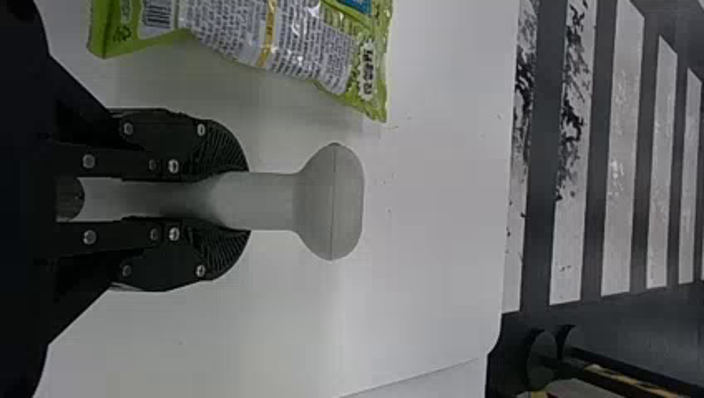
**Quick one: depth of pixel column 610, row 266?**
Around 2.60 m.

**what depth is pixel column 439, row 292 at**
Close to 0.42 m.

**Straight-line distance, pixel column 626, row 354 to pixel column 253, row 286?**
My estimate is 3.55 m.

**What's the camera-distance offset of pixel column 626, row 354 beyond pixel column 326, row 42?**
2.55 m, approximately.

**Now find how far pixel column 660, row 45 is from pixel column 664, row 237.**
Somewhere around 1.75 m.

**Please determine how far apart pixel column 610, row 266 and pixel column 326, row 42 are.**
3.05 m or so.

